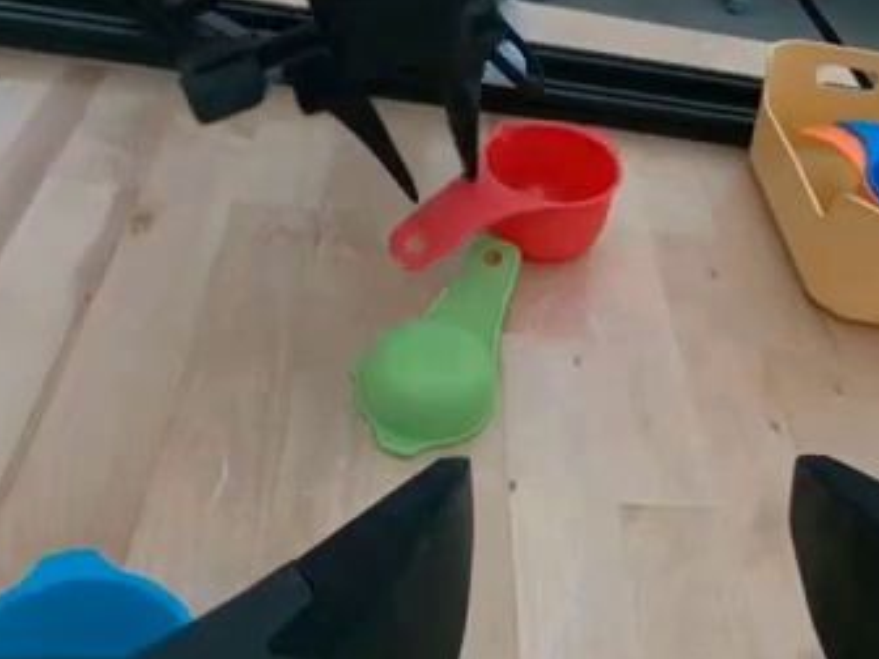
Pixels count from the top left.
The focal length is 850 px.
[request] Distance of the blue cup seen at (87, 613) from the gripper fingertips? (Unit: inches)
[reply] 8.6 inches, roughly.
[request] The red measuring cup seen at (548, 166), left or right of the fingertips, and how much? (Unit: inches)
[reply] I'd say 0.4 inches to the left.
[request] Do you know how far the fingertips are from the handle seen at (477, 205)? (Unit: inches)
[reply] The fingertips are 12.6 inches from the handle seen at (477, 205).
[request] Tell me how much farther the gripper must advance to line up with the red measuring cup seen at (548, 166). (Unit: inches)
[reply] 15.1 inches in the pointing direction.
